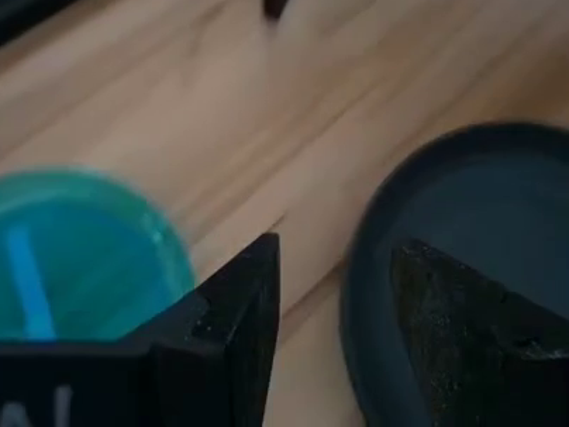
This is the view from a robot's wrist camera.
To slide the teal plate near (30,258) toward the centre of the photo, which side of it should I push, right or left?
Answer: left
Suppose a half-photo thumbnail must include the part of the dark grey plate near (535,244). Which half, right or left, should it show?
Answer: right
